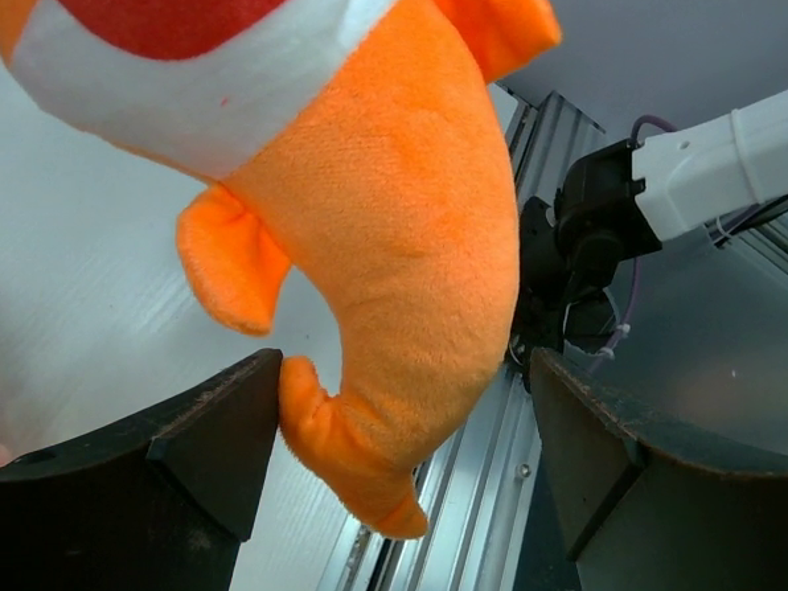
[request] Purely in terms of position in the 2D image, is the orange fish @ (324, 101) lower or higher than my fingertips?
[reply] higher
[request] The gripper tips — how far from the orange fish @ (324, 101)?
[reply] 71mm
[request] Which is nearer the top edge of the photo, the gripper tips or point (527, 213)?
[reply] point (527, 213)
